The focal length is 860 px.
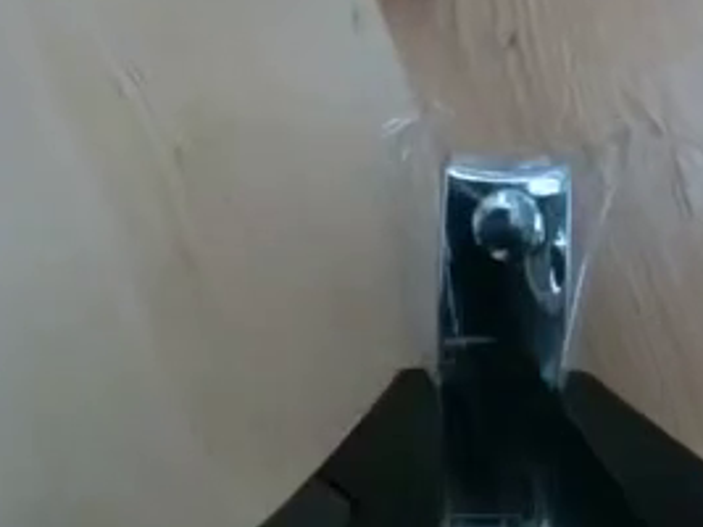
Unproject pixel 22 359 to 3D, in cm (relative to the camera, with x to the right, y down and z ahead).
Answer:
(-4.1, 1.2, 11.0)

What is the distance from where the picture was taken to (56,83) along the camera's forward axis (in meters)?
0.109

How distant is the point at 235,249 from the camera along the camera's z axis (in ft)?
0.349

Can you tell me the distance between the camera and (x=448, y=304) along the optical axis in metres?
0.097

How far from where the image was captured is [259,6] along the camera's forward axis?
0.105 metres

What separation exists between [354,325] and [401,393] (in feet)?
0.040

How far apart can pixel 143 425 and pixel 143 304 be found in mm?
15

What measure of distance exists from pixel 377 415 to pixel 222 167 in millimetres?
37

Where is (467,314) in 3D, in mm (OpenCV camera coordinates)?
(13, 6, 96)

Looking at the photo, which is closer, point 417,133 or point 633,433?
point 633,433

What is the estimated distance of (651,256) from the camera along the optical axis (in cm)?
10.0

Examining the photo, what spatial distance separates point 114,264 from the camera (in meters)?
0.108

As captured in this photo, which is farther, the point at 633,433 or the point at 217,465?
the point at 217,465

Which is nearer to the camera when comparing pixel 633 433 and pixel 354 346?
pixel 633 433

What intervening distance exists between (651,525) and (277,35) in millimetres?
71

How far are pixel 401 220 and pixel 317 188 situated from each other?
0.036 ft

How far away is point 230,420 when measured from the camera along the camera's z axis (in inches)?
4.20

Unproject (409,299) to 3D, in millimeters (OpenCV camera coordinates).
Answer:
(7, 4, 103)

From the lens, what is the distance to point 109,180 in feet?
0.355

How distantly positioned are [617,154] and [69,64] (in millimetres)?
68

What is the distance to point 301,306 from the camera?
10.5 cm
